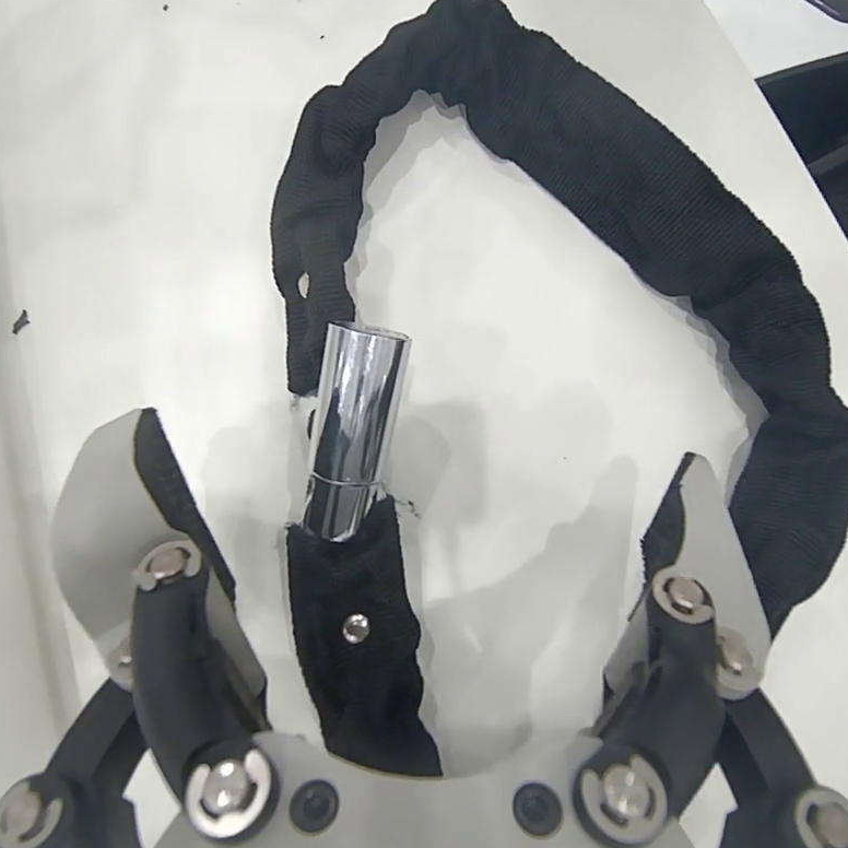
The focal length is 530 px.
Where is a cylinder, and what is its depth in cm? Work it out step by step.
Pixel: (365, 363)
Opposite edges: (330, 540), (370, 328)
Apparent size = sqrt((370 - 330)^2 + (540 - 328)^2) = 216 px
Physical size: about 4.7 cm
Depth = focal length * physical size / apparent size = 530 * 4.7 / 216 = 11.5 cm
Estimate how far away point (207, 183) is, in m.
0.159
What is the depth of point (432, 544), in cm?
14.5
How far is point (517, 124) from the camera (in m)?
0.157
